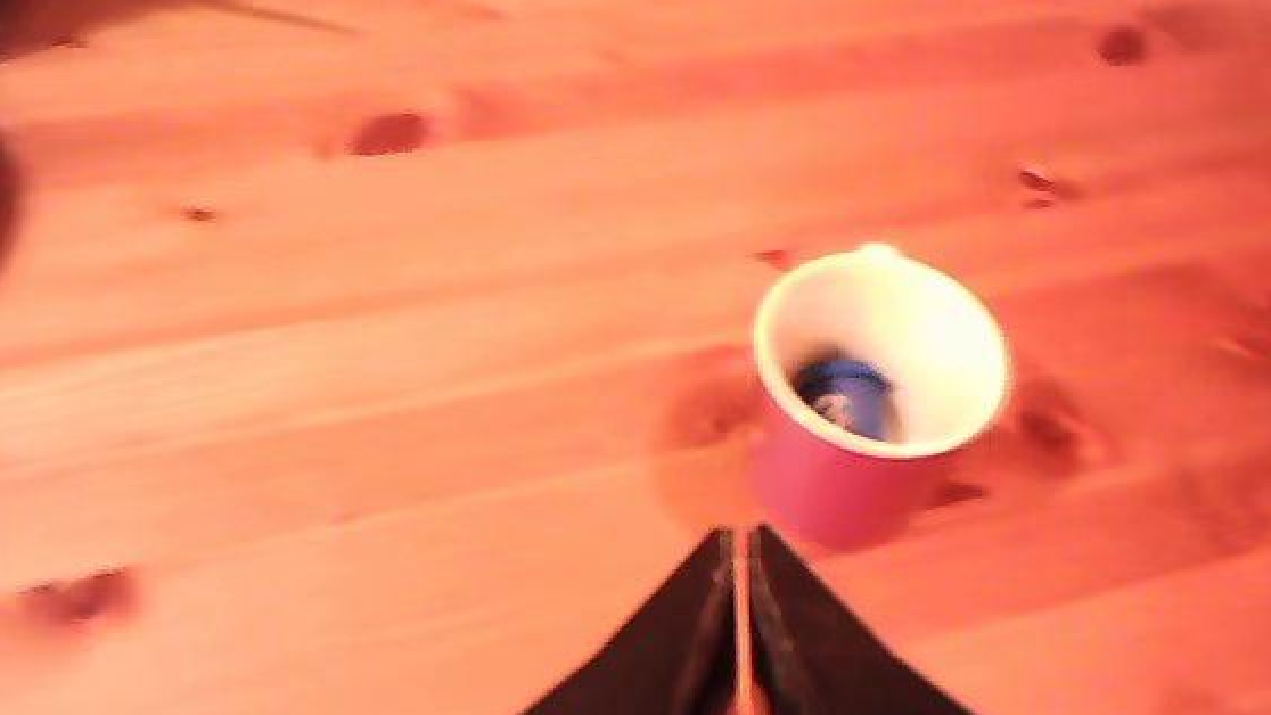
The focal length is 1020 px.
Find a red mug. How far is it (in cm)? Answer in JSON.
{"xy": [873, 395], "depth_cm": 38.5}
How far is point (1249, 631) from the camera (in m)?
0.38
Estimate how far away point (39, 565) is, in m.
0.35
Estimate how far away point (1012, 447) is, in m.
0.42
